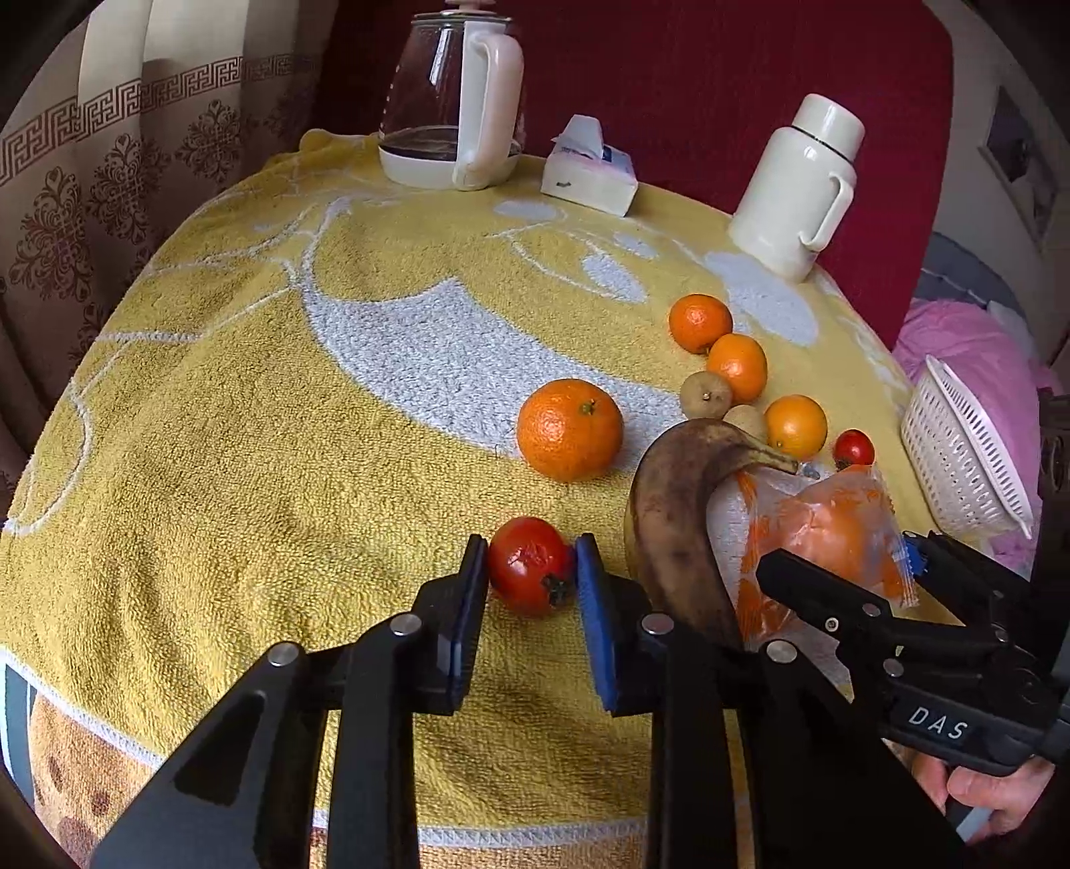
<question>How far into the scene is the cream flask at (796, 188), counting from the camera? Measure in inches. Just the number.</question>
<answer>12.9</answer>
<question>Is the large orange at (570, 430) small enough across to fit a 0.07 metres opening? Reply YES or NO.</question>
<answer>YES</answer>
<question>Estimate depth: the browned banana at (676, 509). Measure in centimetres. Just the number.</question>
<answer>13.3</answer>
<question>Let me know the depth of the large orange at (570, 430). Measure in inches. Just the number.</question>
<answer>5.5</answer>
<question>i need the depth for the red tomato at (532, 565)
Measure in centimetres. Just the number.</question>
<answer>10.9</answer>
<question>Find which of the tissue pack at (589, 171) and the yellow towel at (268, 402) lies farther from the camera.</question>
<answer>tissue pack</answer>
